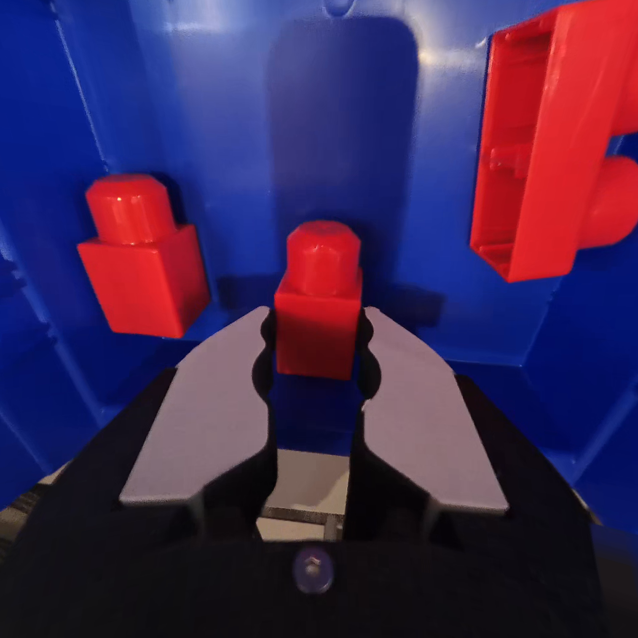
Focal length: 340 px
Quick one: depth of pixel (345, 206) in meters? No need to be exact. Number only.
0.13

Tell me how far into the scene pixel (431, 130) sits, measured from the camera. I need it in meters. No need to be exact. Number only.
0.12

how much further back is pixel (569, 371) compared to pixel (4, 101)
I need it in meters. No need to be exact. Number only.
0.03

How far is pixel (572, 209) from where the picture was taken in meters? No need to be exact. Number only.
0.09

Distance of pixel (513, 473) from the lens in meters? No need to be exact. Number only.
0.07

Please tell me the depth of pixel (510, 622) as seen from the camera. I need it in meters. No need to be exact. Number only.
0.04

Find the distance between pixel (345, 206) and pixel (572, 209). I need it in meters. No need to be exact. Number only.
0.07

